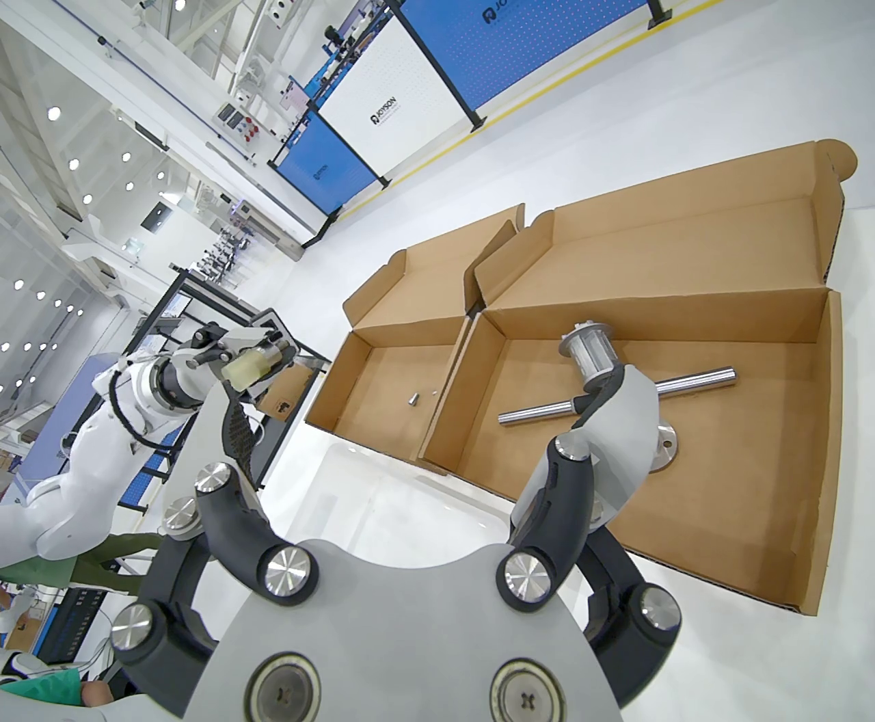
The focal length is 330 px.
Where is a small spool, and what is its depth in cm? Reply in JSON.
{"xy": [588, 344], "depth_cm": 34.5}
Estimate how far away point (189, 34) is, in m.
3.270
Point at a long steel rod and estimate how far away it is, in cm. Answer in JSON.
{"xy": [721, 377], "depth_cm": 28.1}
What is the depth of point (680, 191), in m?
0.412
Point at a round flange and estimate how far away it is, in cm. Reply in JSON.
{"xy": [666, 447], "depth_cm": 28.6}
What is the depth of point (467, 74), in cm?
258.9
